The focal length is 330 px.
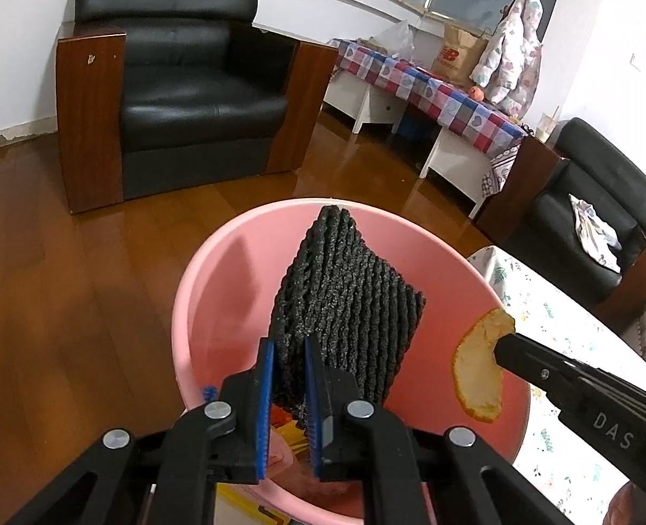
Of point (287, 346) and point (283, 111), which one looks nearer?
point (287, 346)

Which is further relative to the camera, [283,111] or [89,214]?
[283,111]

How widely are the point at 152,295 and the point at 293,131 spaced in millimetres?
761

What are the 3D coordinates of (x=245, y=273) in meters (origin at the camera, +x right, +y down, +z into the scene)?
(-0.052, 0.007, 0.219)

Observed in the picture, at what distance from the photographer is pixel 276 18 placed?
142.2 cm

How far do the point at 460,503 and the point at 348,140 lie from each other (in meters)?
1.921

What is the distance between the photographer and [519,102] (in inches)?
60.63

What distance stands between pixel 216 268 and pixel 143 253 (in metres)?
0.749

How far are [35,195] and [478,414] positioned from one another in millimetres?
1282

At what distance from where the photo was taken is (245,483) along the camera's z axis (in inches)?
2.61

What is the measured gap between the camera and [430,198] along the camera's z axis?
5.210ft

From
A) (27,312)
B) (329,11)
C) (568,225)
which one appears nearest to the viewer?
(27,312)

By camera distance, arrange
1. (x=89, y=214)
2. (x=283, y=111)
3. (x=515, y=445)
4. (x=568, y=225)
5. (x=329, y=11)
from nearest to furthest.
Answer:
(x=515, y=445), (x=89, y=214), (x=283, y=111), (x=568, y=225), (x=329, y=11)

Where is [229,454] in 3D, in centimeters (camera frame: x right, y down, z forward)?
(-2.1, 4.6, 6.7)

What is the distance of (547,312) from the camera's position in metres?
0.309

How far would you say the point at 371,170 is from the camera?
159.5cm

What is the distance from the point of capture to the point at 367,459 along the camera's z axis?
6.7cm

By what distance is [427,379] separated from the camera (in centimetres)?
26.7

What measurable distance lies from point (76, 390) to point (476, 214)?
171.8 cm

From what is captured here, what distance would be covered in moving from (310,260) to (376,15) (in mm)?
2357

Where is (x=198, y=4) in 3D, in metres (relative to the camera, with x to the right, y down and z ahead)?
(-0.470, -1.050, 0.967)

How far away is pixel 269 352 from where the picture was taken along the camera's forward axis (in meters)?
0.112

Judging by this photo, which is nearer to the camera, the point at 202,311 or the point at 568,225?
the point at 202,311
